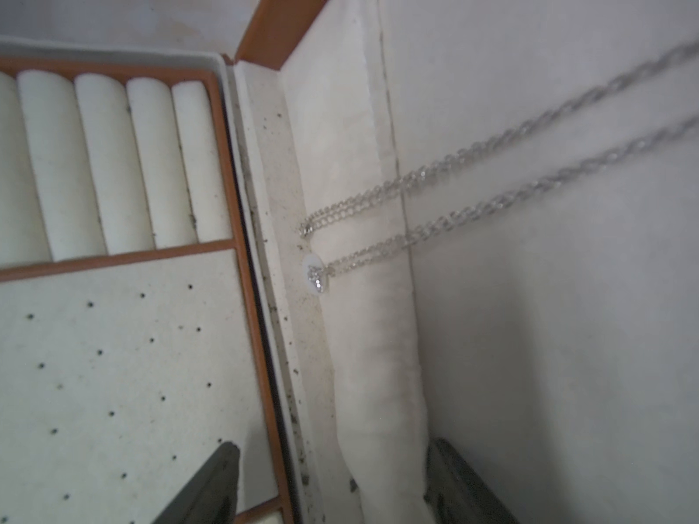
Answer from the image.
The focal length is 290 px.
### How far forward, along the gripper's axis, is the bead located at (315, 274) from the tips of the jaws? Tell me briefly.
I'd say 1.7 inches.

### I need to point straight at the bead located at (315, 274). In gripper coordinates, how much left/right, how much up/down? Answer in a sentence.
Move the gripper 0.3 inches to the left and 1.4 inches up.

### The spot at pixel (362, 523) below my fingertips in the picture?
Yes.

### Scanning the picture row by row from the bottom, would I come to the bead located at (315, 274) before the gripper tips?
No.

